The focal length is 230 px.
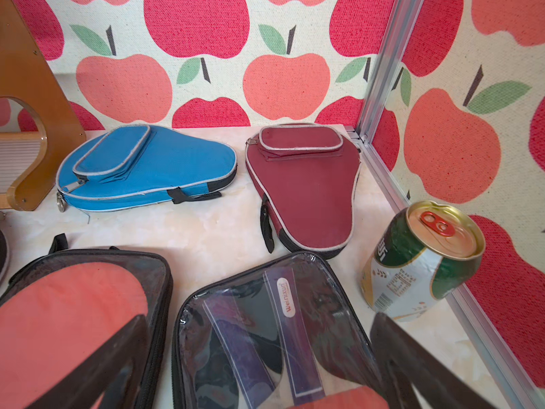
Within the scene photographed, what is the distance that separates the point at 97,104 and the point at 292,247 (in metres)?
0.515

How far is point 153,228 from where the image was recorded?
0.315m

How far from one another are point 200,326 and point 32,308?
0.166 metres

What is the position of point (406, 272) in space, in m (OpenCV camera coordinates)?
(0.109, 0.051, 0.197)

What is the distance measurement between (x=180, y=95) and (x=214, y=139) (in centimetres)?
12.4

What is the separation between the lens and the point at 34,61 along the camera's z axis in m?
0.319

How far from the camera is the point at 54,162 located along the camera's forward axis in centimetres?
35.6

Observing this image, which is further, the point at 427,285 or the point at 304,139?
the point at 304,139

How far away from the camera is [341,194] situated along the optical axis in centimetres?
32.6

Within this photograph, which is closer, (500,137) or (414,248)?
(414,248)

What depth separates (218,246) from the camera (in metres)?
0.301

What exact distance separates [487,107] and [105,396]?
0.443 m

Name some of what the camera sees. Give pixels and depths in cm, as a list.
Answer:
- light-blue case (144, 169): 33.6 cm
- maroon case (307, 187): 33.3 cm
- green can (424, 261): 18.4 cm

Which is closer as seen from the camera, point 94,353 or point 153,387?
point 94,353

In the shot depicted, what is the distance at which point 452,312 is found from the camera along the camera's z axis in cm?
26.2

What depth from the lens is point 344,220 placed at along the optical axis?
0.964 ft

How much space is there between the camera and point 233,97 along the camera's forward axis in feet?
1.607

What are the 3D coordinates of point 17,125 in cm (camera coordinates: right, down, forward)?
(-58.7, -16.7, 47.9)
